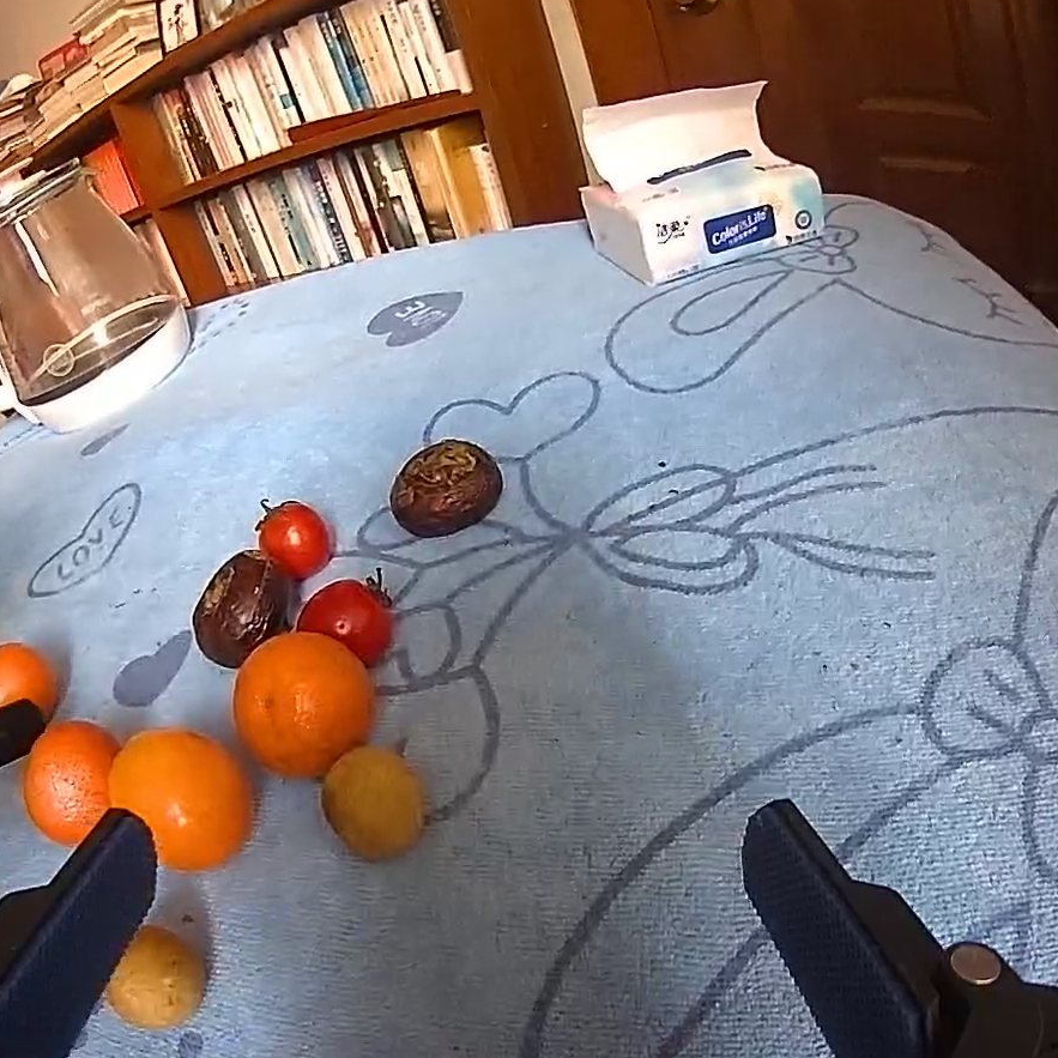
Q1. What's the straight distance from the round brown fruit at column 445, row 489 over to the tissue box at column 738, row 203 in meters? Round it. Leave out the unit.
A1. 0.27

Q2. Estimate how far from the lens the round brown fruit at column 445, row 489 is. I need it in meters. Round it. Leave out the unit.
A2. 0.26

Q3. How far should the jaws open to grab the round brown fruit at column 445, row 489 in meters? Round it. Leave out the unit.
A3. 0.04

